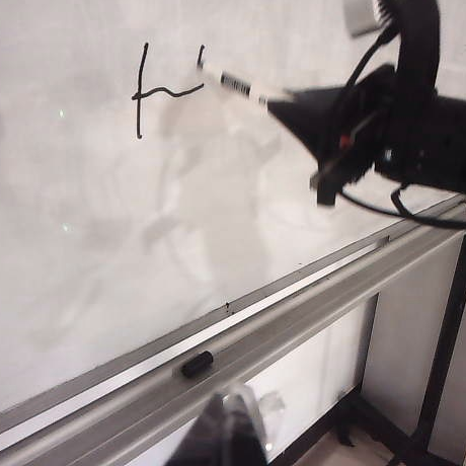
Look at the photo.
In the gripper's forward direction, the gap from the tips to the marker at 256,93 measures 302 mm.
